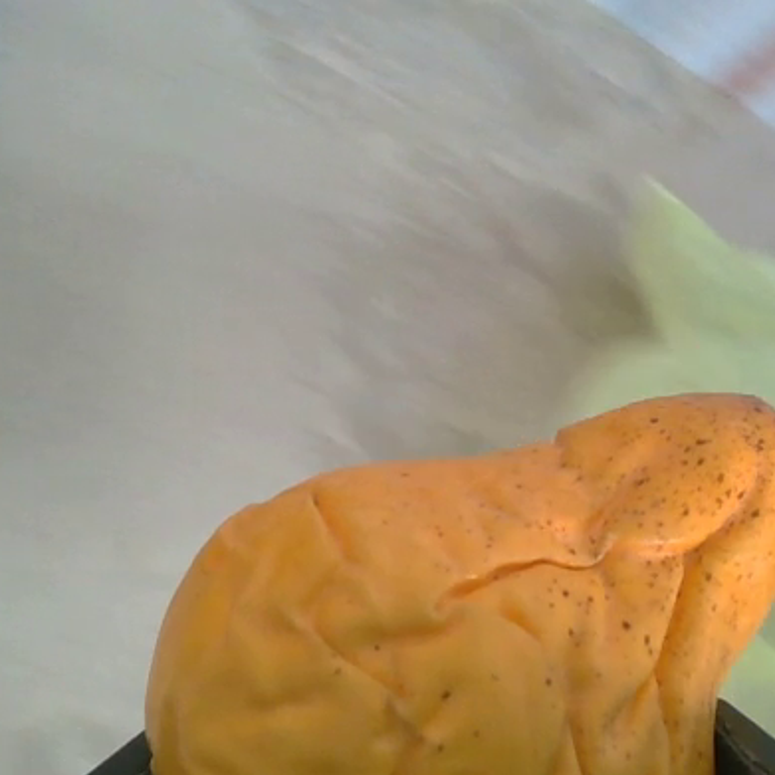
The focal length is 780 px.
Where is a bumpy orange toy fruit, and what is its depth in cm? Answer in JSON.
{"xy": [439, 674], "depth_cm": 7.1}
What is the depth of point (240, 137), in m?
0.31
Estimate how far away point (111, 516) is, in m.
0.24
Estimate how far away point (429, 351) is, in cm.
33.8
